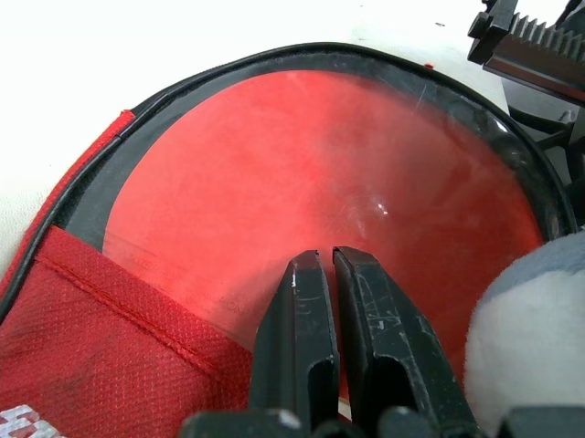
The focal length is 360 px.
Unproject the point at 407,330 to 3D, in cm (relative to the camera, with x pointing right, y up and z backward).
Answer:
(2.1, -2.0, -6.5)

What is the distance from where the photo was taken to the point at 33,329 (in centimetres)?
8.3

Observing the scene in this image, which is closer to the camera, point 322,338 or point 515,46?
point 322,338

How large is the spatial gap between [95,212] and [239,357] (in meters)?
0.059

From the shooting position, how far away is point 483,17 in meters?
0.115

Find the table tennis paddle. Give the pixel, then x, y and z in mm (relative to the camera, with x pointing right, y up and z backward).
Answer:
(301, 182), at (3, 13, -121)

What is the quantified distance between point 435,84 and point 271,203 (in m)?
0.096

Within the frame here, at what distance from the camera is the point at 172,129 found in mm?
121

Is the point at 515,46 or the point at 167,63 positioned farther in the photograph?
the point at 167,63

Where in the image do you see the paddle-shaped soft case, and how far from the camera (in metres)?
(137, 228), 0.101 metres

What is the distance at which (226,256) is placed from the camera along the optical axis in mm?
103

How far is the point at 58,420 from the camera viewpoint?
0.248 ft

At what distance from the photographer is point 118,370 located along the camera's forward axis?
3.19 inches

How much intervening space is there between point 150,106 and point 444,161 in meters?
0.108

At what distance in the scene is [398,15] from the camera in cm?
21.9

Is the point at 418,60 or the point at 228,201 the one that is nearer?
the point at 228,201

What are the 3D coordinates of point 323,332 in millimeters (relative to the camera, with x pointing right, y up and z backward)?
(5, -20, -65)

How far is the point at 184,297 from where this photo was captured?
0.313ft

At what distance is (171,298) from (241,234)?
28mm
